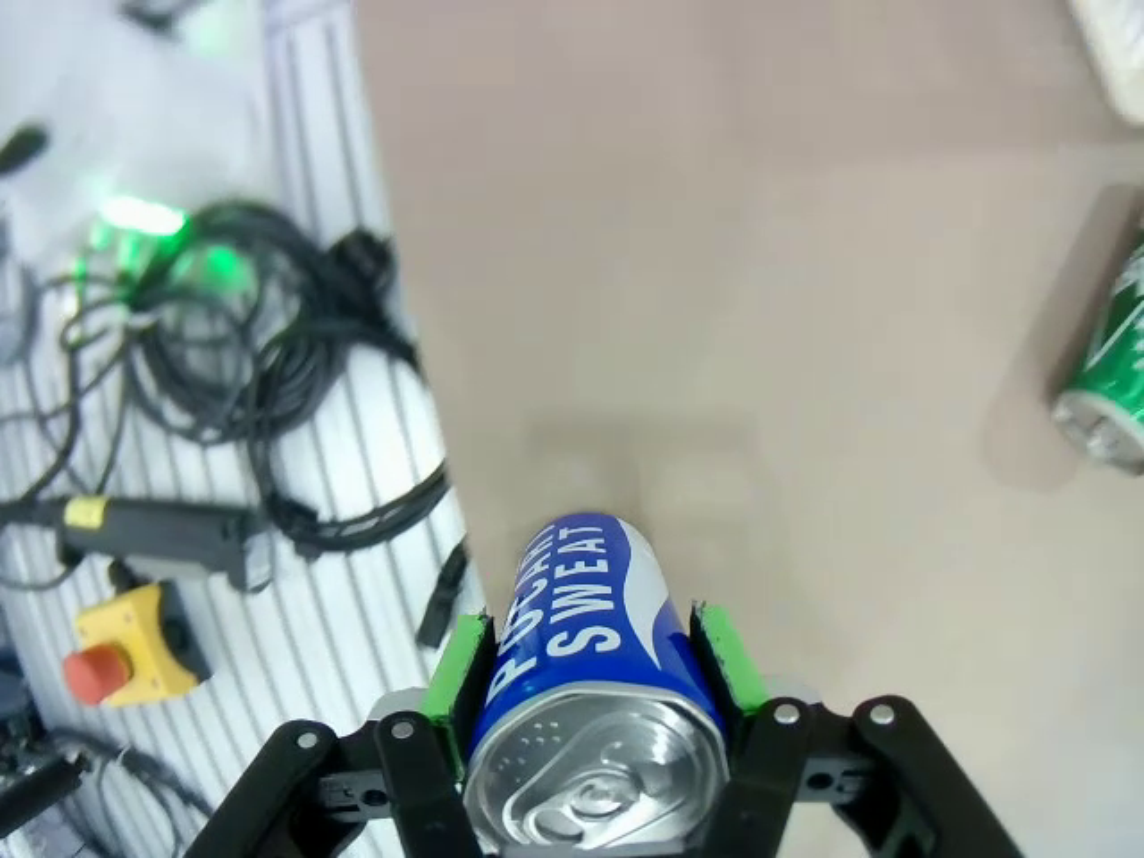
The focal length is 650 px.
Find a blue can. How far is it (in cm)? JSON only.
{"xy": [583, 690], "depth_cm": 9.5}
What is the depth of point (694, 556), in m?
0.230
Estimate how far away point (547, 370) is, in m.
0.231
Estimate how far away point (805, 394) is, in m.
0.223
